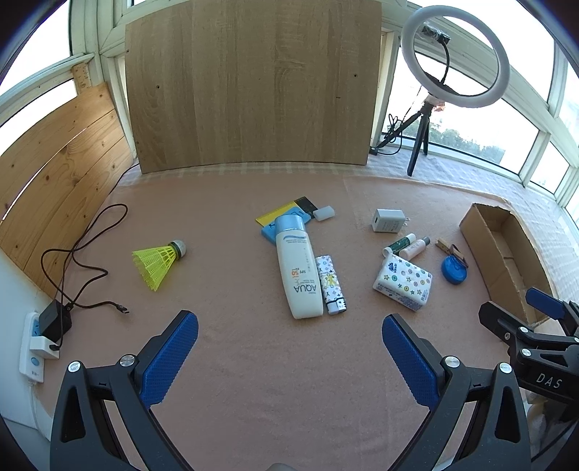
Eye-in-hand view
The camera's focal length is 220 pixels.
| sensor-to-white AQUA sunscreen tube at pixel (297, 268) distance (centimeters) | 26.7 |
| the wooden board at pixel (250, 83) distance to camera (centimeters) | 34.8 |
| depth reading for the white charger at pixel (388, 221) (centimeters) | 32.4 |
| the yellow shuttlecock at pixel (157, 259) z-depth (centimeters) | 25.3 |
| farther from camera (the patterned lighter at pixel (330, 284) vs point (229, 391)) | patterned lighter at pixel (330, 284) |
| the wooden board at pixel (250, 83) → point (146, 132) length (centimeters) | 26.4 |
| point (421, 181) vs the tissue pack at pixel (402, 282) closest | tissue pack at pixel (402, 282) |
